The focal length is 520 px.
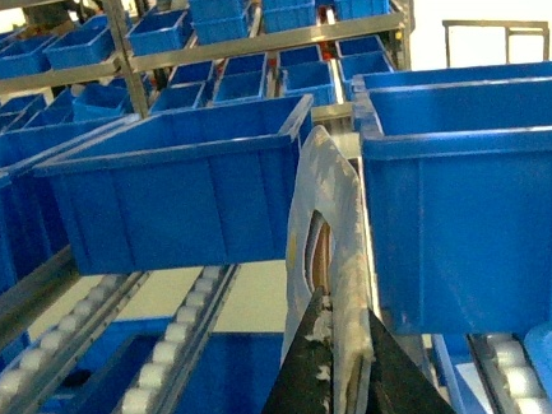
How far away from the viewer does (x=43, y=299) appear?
697 mm

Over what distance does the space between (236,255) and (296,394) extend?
630 millimetres

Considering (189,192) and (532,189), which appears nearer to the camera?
(532,189)

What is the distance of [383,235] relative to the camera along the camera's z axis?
398mm

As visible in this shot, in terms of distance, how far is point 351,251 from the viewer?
9.7cm

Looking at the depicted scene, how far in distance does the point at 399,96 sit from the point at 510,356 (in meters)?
0.399

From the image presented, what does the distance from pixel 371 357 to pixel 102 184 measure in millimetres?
631

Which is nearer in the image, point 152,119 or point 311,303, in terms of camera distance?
point 311,303

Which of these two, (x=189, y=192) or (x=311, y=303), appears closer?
(x=311, y=303)

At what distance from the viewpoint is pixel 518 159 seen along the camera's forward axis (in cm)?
36.0

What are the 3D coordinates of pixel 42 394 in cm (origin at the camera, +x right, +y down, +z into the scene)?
(-24.2, 19.5, 54.1)

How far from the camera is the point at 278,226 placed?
0.673m

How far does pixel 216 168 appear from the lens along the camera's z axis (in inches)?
25.46

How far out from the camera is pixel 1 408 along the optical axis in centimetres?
49.0

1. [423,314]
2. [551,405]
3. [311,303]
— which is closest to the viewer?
[311,303]

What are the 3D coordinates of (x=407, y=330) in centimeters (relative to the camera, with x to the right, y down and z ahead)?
(10.9, 10.2, 42.4)

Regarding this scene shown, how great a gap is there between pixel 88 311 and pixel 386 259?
1.366ft

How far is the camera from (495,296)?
0.405 meters

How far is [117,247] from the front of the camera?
2.269 ft

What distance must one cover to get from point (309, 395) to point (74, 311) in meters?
0.651

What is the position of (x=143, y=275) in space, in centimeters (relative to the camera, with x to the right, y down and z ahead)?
(-20.0, 10.4, 78.2)

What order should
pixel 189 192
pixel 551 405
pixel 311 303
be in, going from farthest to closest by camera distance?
pixel 189 192
pixel 551 405
pixel 311 303
